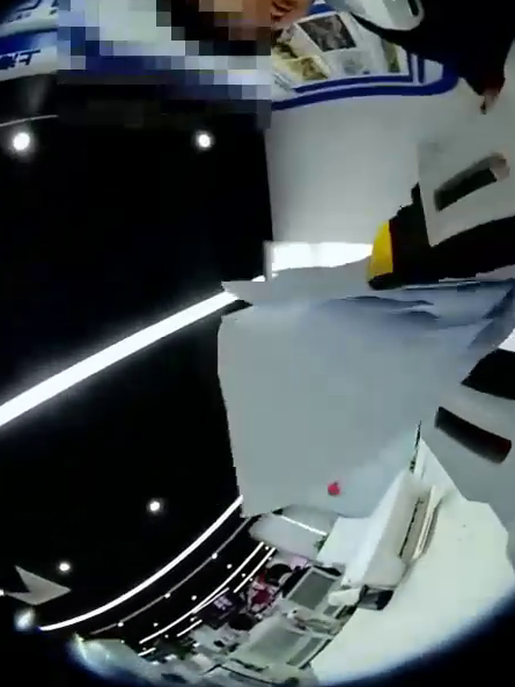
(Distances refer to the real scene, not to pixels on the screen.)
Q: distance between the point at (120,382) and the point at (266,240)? 2.36 meters
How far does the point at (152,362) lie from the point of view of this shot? 2.29 meters
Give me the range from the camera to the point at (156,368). 2.35 meters
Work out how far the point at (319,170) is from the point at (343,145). 0.41 meters
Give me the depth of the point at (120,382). 2.01 meters
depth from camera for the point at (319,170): 2.09 meters
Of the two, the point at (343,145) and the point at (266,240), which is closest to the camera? the point at (343,145)
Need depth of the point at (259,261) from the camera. 3.24 meters
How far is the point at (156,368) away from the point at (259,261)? 1.97 meters
